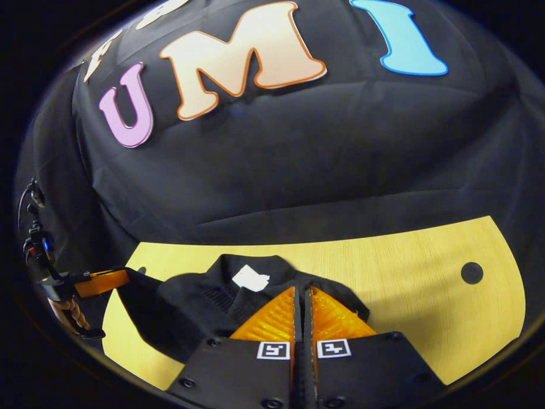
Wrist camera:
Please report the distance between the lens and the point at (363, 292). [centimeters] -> About 27 centimeters.
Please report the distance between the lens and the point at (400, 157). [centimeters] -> About 41 centimeters.
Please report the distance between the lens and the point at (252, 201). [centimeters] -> About 59 centimeters.
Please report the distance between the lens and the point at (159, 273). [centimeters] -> About 47 centimeters.
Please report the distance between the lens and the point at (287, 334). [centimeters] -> About 8 centimeters.
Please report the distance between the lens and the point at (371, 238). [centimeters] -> About 36 centimeters.
